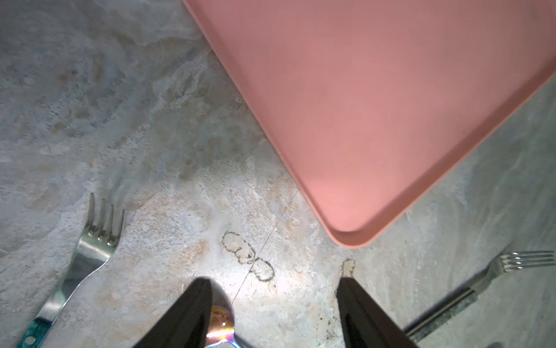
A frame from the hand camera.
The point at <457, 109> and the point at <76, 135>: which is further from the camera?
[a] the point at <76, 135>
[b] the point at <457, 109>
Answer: b
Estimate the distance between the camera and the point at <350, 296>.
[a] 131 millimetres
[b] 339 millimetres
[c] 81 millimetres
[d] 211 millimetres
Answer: c
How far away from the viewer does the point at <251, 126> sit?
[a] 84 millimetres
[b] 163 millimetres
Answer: b
